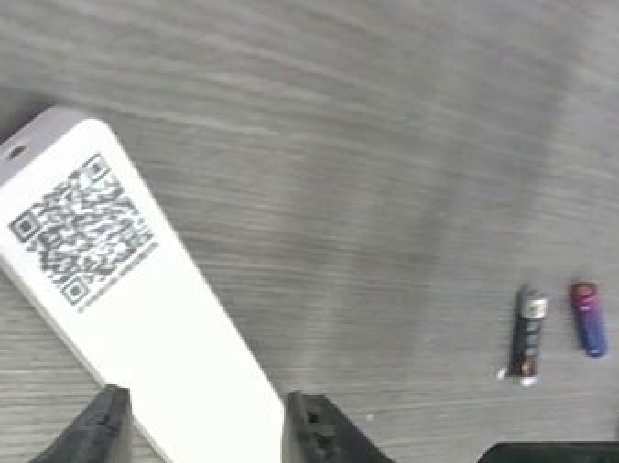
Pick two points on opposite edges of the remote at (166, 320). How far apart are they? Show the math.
True span ≈ 3.6 cm
Opposite edges: (96, 380), (208, 285)
Span in the image = √((208 - 96)² + (380 - 285)²) = 147 px
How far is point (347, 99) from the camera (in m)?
0.236
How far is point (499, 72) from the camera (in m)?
0.273
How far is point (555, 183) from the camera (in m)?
0.318
